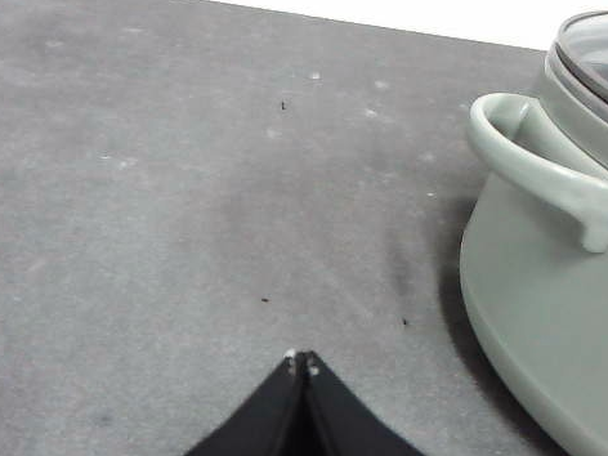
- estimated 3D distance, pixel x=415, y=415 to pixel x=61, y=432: 14.2 centimetres
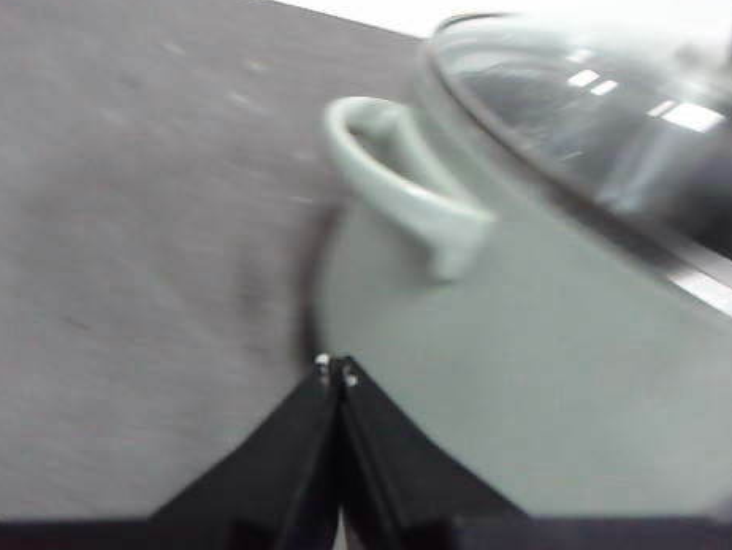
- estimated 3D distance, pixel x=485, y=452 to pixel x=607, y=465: 3.6 centimetres
